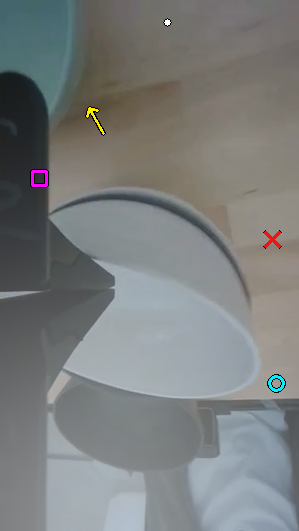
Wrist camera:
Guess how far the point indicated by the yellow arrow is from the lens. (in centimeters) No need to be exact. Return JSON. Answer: {"result_cm": 20}
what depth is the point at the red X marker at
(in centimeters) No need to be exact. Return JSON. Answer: {"result_cm": 23}
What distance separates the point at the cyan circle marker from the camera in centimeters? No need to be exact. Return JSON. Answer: {"result_cm": 32}
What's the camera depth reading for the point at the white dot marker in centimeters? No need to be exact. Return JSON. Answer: {"result_cm": 17}
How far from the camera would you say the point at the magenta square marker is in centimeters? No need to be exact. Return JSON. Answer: {"result_cm": 3}
